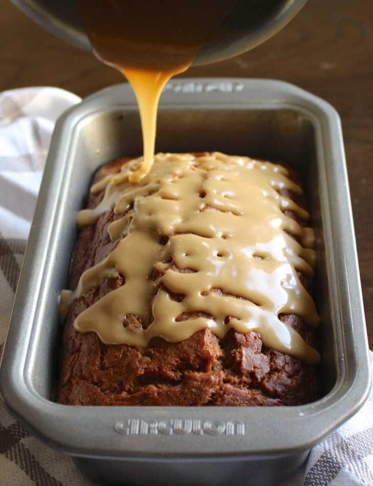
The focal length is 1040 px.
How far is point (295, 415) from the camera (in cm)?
45.5
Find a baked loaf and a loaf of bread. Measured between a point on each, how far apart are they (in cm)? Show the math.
Baked loaf: pixel (173, 360), depth: about 49.7 cm
Loaf of bread: pixel (204, 347), depth: about 49.6 cm
Offset in the image plane: about 1.6 cm
Depth offset = 49.7 - 49.6 = 0.1 cm
Total distance = sqrt(offset in the image plane^2 + depth offset^2) = sqrt(1.6^2 + 0.1^2) = 1.6 cm
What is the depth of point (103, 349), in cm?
50.9
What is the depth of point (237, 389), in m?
0.49
